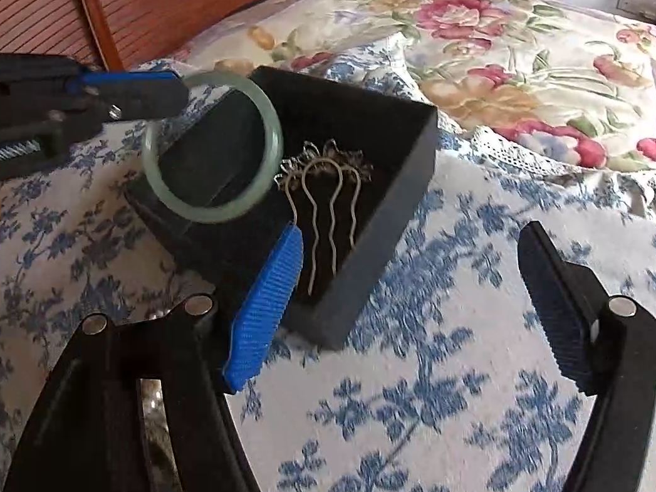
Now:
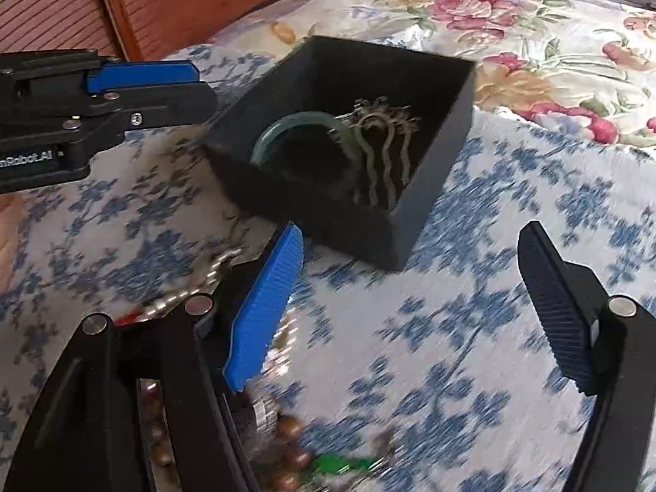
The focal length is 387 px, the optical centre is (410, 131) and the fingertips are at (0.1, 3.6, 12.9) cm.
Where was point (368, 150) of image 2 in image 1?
[314, 201]
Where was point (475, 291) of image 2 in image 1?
[419, 377]
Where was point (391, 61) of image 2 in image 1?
[345, 101]
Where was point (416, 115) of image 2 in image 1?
[369, 162]
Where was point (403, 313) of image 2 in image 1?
[339, 396]
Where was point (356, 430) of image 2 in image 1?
out of view
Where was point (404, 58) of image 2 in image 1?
[358, 99]
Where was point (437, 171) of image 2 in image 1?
[387, 232]
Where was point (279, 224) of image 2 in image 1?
[216, 272]
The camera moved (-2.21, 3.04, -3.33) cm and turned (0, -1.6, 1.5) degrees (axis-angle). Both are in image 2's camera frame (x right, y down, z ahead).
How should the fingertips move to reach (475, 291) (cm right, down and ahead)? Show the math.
Same point in image 1: (419, 377)
Lens distortion: too large to triangulate
Estimated depth: about 18.5 cm
Right of the camera: about 3.3 cm
Down from the camera: about 8.2 cm
Offset = (right, down, depth) - fingertips = (3.3, 8.2, 18.5) - (0.1, 3.6, 12.9) = (3.2, 4.6, 5.6) cm
Between the fingers? no
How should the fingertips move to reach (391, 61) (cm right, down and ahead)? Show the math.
Same point in image 1: (345, 101)
Lens distortion: small
Without the rotation = (345, 101) rotated by (0, 1.6, -1.5) degrees = (355, 103)
Parallax in y = 103 - 61 = 42 px
Pixels from centre = 103 - 131 = -28 px
Depth = (focal length * move down - pixels from centre * move ahead) / parallax = (387 * 3.04 - (-28) * (-3.33)) / 42 = (1176.48 - 93.24) / 42 = 1083.24 / 42 = 25.8 cm
Right of the camera = (x - centre x) * depth / focal length = (391 - 410) * 25.8 / 387 = -1.3 cm
Down from the camera = (y - centre y) * depth / focal length = (61 - 131) * 25.8 / 387 = -4.7 cm
Offset = (right, down, depth) - fingertips = (-1.3, -4.7, 25.8) - (0.1, 3.6, 12.9) = (-1.4, -8.3, 12.9) cm
Between the fingers? no
